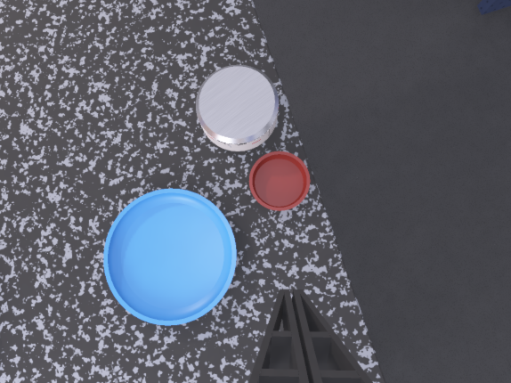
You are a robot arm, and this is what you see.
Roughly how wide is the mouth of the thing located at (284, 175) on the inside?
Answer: 2.2 inches
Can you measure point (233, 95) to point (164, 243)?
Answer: 6.6 inches
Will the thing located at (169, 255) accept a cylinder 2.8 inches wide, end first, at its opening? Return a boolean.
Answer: true
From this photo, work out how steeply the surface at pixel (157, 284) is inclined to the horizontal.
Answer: 0 degrees
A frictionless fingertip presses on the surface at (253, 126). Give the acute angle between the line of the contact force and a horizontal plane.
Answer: 90 degrees
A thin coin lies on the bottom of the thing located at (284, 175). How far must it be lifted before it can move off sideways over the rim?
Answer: 0.4 inches
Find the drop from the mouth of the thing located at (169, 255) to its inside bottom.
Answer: 0.4 inches
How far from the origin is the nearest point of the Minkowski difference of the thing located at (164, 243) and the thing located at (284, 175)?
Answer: 1.4 inches
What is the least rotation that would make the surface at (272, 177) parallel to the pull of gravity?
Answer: 90 degrees
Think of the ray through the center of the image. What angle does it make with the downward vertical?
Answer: 10 degrees
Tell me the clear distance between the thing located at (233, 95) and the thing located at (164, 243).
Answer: 2.2 inches
